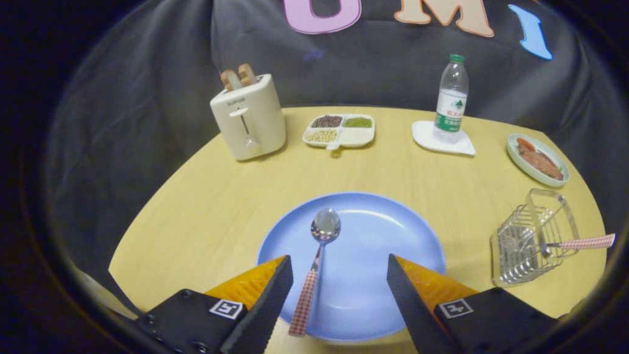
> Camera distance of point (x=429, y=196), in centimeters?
About 27.6 centimeters.
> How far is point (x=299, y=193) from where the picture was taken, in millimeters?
That's 337 millimeters.
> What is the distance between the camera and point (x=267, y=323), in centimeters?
Its depth is about 7.7 centimeters.
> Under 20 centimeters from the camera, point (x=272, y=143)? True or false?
False.
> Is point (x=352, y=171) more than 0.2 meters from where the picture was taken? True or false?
True.
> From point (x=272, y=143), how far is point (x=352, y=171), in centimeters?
Somewhere around 19.7 centimeters.
